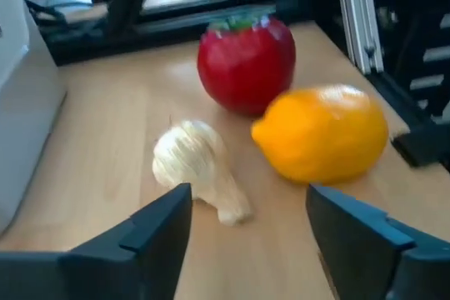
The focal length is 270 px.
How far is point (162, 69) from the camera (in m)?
0.265
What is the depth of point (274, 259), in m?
0.131
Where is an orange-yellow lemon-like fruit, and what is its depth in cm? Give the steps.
Position in the image: (322, 132)
Opposite edges: (257, 145), (387, 126)
Size in the image = √((387 - 257)² + (145 - 126)²) = 131 px
Actual size ≈ 6.7 cm
Distance = focal length × actual size / size in the image = 270 × 6.7 / 131 = 13.8 cm
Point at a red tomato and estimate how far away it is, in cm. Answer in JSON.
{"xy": [246, 61], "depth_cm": 17.1}
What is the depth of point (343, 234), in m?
0.078
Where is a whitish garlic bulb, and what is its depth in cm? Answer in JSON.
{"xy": [193, 162], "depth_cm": 14.0}
